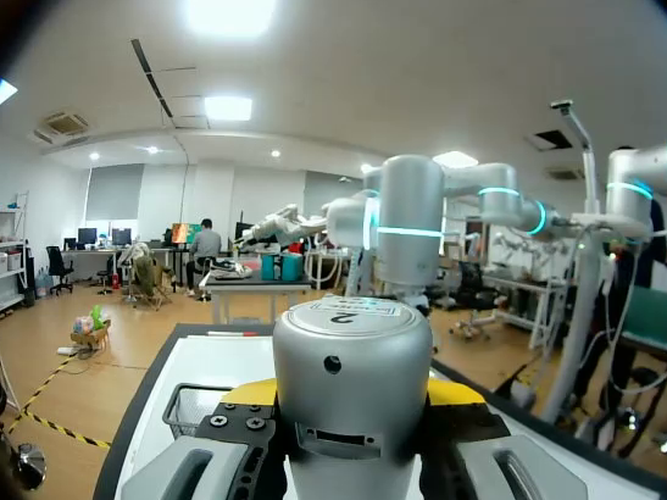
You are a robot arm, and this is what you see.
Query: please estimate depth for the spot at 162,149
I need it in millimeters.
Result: About 3591 mm.
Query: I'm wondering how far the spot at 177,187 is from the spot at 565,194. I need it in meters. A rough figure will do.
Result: roughly 7.15 m
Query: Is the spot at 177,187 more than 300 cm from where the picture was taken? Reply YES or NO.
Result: YES
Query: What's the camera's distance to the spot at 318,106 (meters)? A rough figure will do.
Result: Somewhere near 2.85 m.
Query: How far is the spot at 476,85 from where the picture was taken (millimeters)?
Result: About 1831 mm from the camera.
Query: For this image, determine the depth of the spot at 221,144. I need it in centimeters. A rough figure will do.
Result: 380 cm from the camera.
